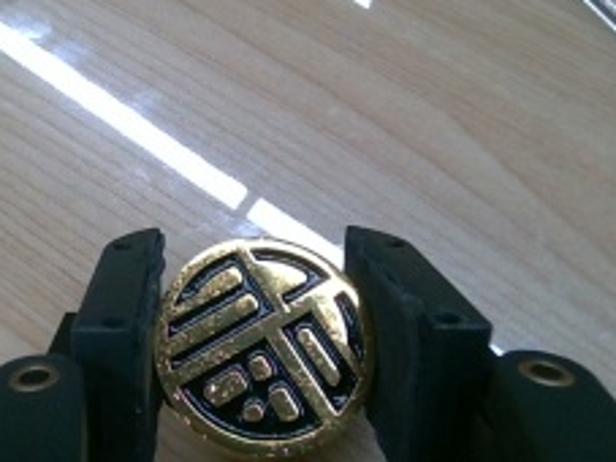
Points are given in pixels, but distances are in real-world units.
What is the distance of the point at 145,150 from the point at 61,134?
0.066 ft

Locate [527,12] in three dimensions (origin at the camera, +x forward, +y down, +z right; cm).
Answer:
(16.0, -5.5, 5.4)

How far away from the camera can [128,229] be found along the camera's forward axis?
0.398 feet

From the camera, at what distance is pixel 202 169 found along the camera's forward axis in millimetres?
130

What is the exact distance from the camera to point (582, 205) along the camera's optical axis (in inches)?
5.47

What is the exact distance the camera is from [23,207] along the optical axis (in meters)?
0.120

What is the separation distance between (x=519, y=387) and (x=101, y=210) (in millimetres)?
88

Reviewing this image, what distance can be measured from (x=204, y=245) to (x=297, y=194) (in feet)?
0.077

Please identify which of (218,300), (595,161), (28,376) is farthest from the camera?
(595,161)

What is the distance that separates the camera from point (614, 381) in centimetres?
12.4

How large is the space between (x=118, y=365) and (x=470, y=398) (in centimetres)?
4.2

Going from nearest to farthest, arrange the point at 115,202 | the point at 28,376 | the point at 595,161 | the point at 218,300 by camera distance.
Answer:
the point at 28,376 → the point at 218,300 → the point at 115,202 → the point at 595,161

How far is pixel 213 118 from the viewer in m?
0.135

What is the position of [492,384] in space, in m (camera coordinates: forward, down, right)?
(0.071, 0.017, 0.020)

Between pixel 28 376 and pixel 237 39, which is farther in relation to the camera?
pixel 237 39

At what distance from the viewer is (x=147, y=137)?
0.430 feet

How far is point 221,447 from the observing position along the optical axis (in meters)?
0.077

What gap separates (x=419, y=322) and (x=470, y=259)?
0.060 meters

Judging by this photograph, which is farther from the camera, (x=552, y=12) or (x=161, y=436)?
(x=552, y=12)

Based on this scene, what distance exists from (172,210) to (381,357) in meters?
0.061

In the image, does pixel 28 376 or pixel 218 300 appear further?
pixel 218 300

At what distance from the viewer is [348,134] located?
138 mm

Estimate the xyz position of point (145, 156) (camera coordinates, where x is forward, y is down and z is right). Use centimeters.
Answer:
(12.9, -1.7, -3.7)
